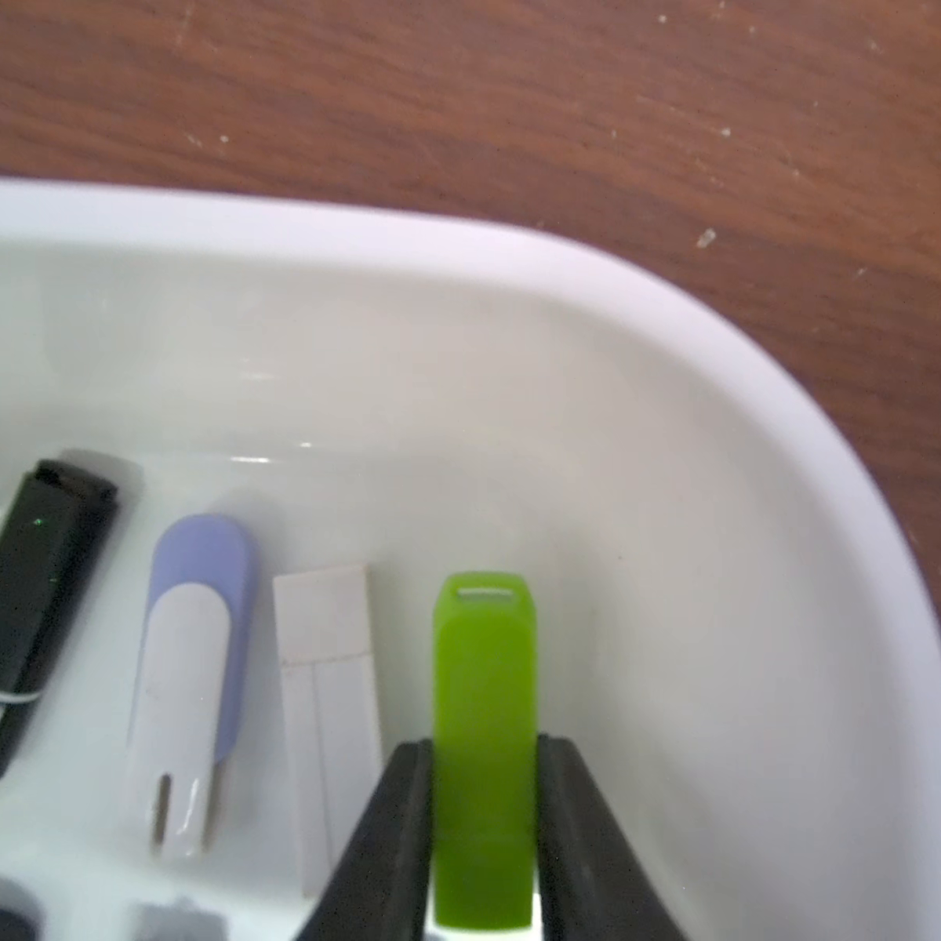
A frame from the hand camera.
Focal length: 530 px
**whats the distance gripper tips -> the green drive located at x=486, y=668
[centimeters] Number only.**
2.5

